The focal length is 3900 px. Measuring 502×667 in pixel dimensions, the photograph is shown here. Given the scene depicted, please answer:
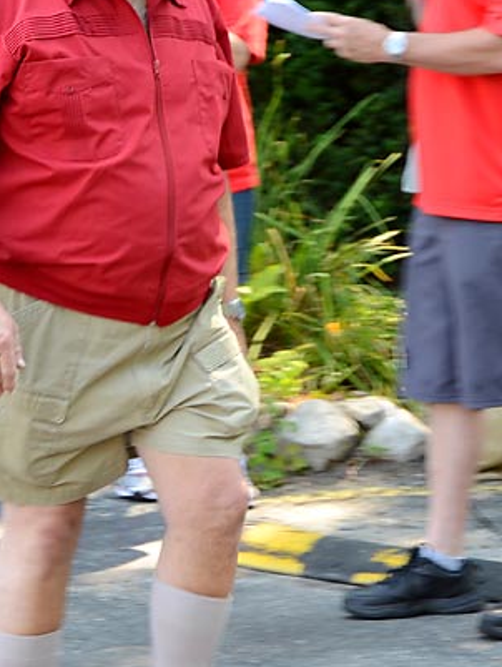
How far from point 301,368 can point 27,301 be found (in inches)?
263

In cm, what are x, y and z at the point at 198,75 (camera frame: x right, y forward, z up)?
(-10, 743, 49)

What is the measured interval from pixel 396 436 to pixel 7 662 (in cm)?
613

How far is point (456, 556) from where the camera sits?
10144 millimetres

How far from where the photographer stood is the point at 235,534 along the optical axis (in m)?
7.36

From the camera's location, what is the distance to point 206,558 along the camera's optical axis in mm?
7287

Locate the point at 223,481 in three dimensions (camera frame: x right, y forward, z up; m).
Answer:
(-0.05, 7.31, -0.28)

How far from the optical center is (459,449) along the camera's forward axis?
9.98 m

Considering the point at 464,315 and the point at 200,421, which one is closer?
the point at 200,421

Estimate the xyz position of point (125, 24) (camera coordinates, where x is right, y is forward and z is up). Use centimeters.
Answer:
(-23, 724, 57)

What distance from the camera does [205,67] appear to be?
7482 millimetres

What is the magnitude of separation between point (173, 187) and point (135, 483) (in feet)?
17.5

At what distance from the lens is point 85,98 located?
23.3ft

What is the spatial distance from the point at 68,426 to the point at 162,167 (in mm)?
519

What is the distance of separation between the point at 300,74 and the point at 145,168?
11.9 metres

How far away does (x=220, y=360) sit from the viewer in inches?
297

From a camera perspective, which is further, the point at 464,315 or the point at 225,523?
the point at 464,315

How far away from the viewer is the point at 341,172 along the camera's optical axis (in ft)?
62.0

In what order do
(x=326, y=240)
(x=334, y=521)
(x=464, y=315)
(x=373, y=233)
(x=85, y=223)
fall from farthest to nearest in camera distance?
(x=373, y=233), (x=326, y=240), (x=334, y=521), (x=464, y=315), (x=85, y=223)

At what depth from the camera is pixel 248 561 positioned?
1132 cm

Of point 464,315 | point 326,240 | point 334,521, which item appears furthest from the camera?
point 326,240

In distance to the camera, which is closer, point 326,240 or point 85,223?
point 85,223

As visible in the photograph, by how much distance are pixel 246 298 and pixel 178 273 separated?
7.03 metres
